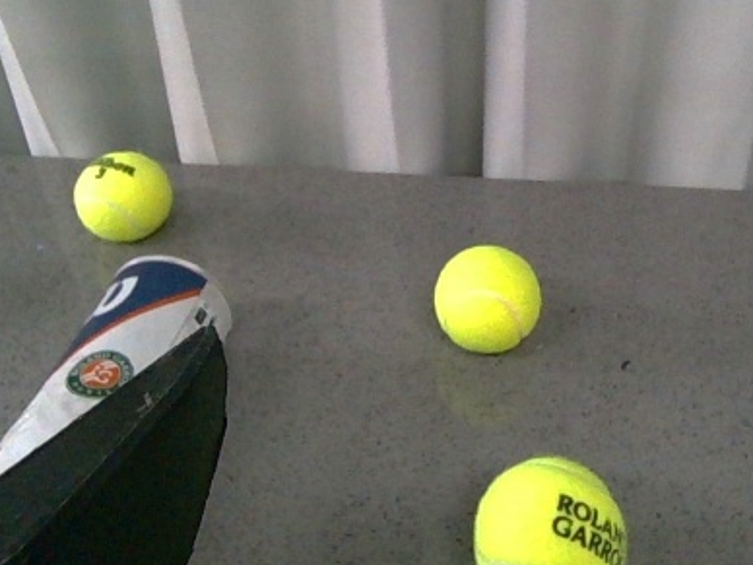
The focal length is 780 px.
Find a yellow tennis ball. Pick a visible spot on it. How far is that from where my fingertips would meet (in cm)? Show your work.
Where the fingertips would meet: pixel (533, 354), depth ≈ 10.0 cm
Yellow tennis ball: pixel (552, 531), depth ≈ 31.9 cm
Forward = object depth − fingertip depth = 31.9 − 10.0 = 21.9 cm
Right of the fingertips ≈ 2.5 cm
Down from the fingertips ≈ 12.3 cm
Total distance = √(forward² + right² + down²) = √(21.9² + 2.5² + 12.3²) = 25.2 cm
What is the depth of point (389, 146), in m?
0.686
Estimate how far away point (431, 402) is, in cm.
46.3
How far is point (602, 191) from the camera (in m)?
0.684
